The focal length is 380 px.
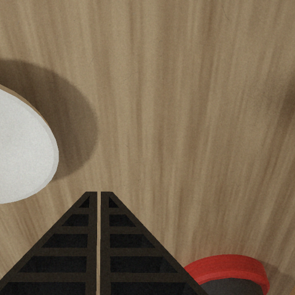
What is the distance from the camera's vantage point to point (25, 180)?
0.250 meters

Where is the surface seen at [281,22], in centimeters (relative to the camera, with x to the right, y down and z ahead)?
(7.0, -6.6, 20.7)

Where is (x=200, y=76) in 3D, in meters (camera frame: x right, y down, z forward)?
(0.031, -0.042, 0.226)

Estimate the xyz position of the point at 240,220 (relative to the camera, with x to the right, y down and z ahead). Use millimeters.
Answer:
(79, 62, 333)

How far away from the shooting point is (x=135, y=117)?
9.60 inches

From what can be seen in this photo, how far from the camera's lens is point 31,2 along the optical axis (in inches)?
7.32

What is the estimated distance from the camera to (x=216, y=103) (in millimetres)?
241

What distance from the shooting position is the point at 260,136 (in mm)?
264

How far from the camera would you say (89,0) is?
0.618 feet

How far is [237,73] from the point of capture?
22.7 cm

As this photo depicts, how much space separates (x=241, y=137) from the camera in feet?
0.867

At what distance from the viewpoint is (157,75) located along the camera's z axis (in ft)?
0.733
